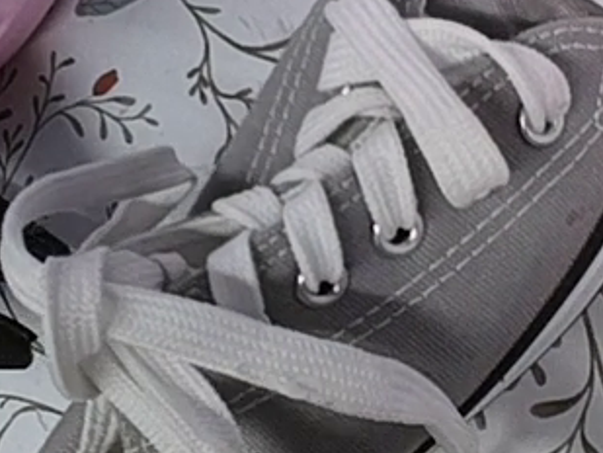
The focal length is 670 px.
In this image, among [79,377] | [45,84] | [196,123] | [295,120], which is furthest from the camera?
[45,84]

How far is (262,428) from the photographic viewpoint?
11.3 centimetres

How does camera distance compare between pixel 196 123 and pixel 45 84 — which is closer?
pixel 196 123

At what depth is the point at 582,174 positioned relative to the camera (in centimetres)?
11.7

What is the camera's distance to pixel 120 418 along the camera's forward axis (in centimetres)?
12.3

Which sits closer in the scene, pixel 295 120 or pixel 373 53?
pixel 373 53

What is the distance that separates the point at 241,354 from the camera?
10.2 centimetres

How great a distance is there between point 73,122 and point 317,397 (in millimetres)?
151

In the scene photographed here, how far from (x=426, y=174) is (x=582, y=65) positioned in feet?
0.119

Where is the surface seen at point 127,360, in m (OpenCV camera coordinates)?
(-0.027, 0.022, 0.103)

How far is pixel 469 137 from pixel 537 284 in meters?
0.037

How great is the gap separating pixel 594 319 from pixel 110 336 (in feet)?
0.351

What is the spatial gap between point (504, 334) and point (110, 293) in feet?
0.238

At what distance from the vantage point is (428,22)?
11.1cm

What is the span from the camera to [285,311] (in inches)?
4.65

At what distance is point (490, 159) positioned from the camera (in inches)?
4.02

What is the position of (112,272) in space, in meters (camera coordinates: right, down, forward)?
(-0.031, 0.008, 0.106)

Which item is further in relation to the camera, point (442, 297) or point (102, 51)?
point (102, 51)

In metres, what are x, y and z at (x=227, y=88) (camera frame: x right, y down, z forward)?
(-0.022, -0.040, 0.192)

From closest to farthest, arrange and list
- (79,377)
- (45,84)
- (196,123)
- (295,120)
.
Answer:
(79,377) < (295,120) < (196,123) < (45,84)

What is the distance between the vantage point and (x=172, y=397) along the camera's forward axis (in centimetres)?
10.2

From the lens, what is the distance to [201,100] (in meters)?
0.195

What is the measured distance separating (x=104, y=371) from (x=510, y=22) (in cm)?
9.8
